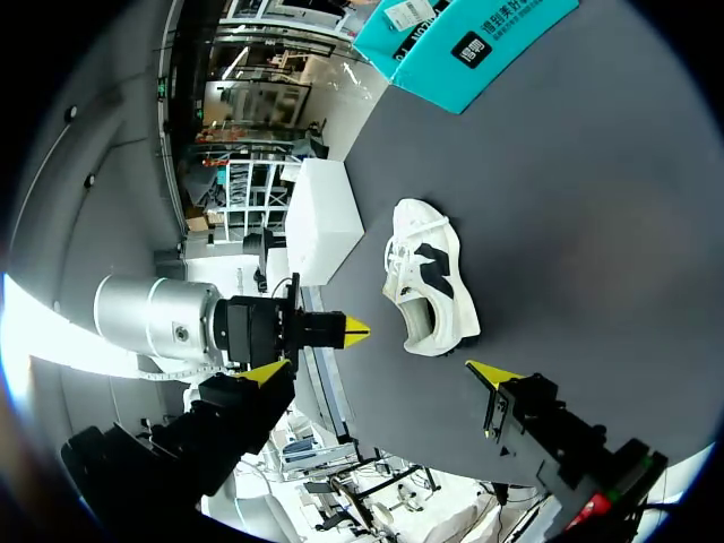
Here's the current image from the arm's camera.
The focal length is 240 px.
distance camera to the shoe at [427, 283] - 35 cm
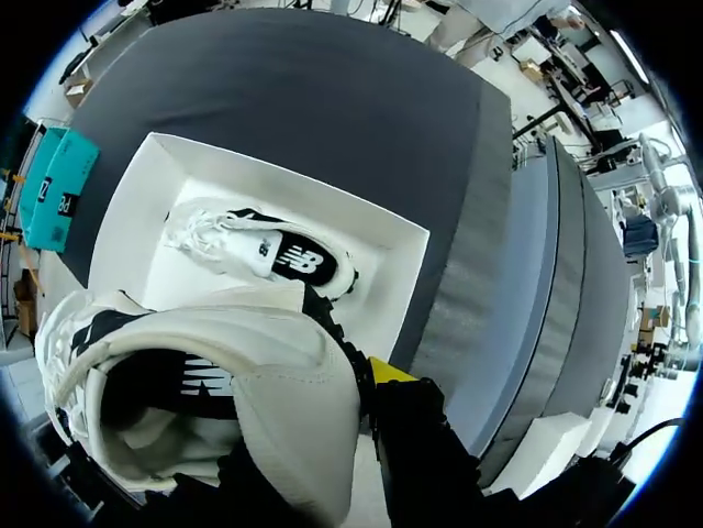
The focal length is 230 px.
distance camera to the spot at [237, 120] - 33 cm
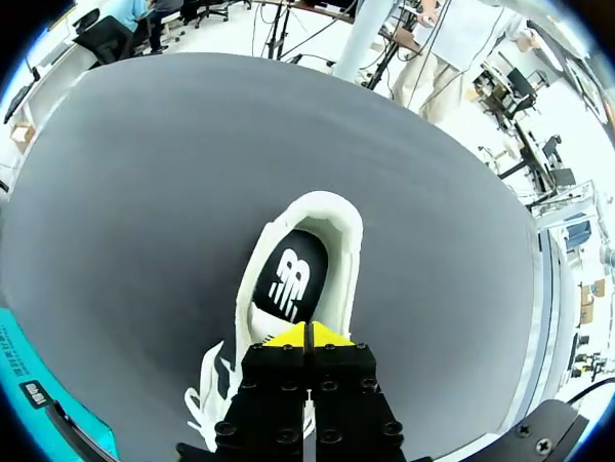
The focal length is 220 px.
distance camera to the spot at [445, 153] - 35 cm
